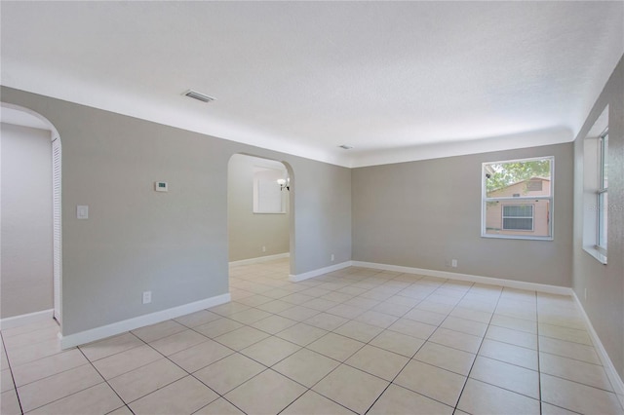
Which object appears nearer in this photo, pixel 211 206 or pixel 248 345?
pixel 248 345

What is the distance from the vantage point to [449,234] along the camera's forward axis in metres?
5.30

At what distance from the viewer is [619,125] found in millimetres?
2023

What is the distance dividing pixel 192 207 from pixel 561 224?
207 inches

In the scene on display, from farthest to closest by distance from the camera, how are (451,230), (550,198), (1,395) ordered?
(451,230), (550,198), (1,395)

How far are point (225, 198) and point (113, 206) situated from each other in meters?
1.35

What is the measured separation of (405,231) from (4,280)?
5.85 metres

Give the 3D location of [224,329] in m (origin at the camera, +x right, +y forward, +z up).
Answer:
(-0.93, 3.09, -1.30)

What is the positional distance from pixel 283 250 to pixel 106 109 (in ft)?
17.5

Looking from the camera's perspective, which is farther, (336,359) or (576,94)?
(576,94)

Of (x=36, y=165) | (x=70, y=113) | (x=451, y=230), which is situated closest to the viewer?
(x=70, y=113)

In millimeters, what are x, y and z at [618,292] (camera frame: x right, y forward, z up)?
(2147, 2029, -597)

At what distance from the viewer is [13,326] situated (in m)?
3.18

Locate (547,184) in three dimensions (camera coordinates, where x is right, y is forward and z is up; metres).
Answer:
(3.65, 4.50, 0.36)

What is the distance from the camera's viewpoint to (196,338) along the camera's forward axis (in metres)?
2.88

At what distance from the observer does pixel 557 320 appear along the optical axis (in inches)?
129

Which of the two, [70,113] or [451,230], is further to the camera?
[451,230]

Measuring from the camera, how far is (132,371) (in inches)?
90.1

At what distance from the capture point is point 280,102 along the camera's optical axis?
10.5ft

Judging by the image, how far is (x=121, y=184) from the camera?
3018mm

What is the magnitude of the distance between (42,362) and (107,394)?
3.05 feet

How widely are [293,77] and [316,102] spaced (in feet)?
2.13

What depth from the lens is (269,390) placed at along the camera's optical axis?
6.71ft
